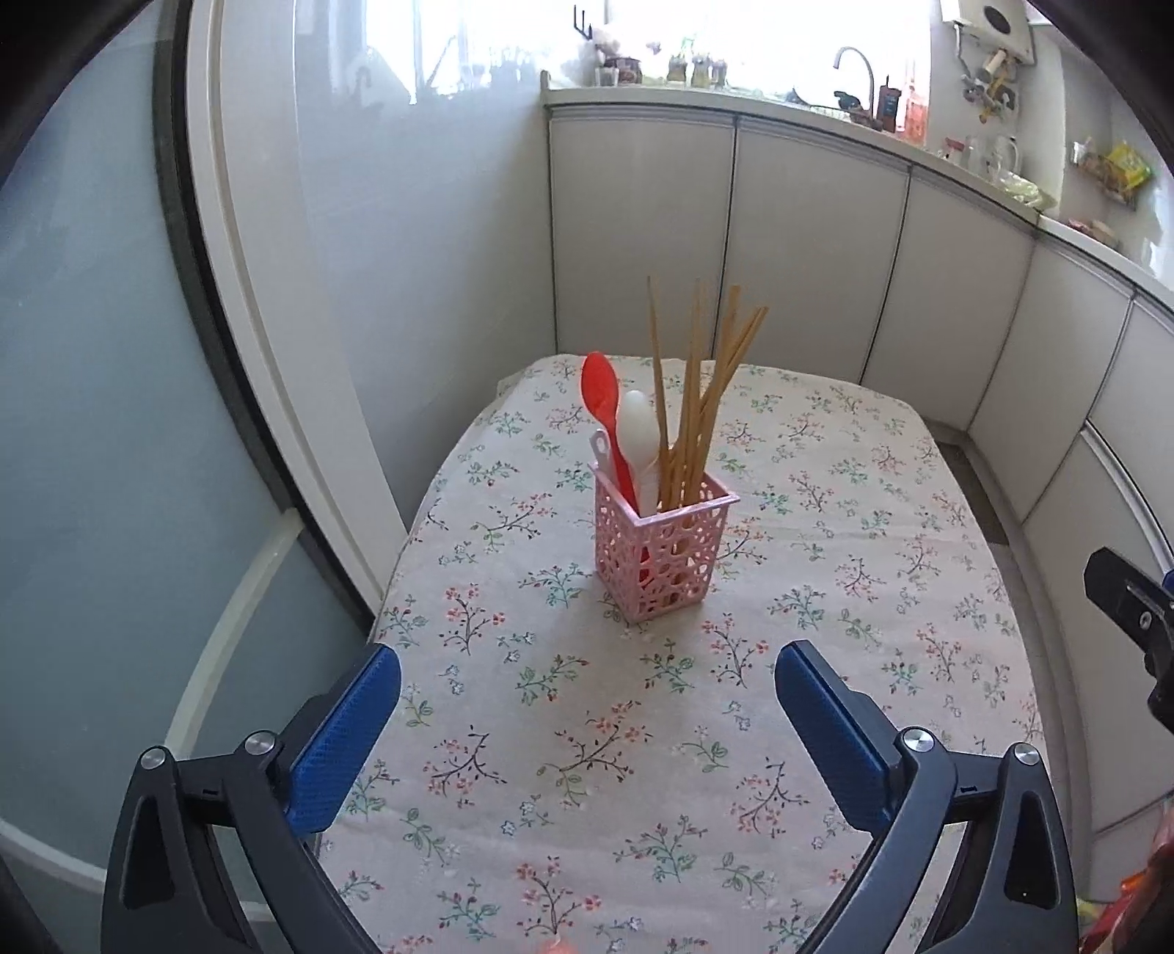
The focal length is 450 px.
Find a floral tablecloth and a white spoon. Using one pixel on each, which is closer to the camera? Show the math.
Floral tablecloth: pixel (843, 514), depth ≈ 41.9 cm
White spoon: pixel (636, 434), depth ≈ 30.0 cm
Compare the depths: 30.0 < 41.9
Closer: white spoon
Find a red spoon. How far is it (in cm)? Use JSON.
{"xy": [602, 388], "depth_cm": 29.3}
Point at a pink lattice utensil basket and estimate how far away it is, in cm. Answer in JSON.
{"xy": [664, 557], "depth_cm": 29.7}
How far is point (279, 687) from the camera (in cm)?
23.7
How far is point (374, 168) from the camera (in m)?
0.340
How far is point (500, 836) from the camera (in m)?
0.226
